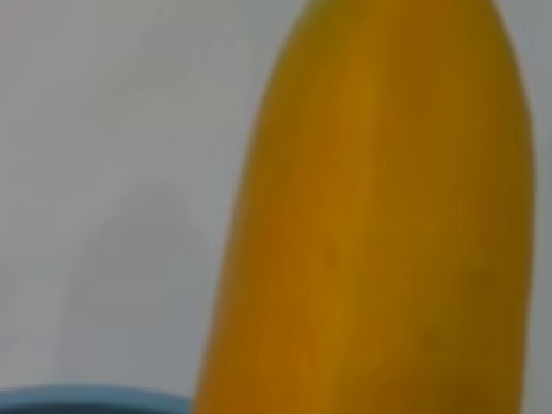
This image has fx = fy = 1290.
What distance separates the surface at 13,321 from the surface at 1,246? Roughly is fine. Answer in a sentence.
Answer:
It comes to 1 inch.
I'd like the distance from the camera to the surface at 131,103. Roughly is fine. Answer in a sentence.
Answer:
That's 14 inches.
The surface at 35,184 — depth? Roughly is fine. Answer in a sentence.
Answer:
I'd say 13 inches.
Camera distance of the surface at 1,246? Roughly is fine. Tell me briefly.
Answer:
Estimated at 13 inches.
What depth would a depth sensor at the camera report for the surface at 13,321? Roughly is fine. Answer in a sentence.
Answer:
It's roughly 12 inches from the lens.
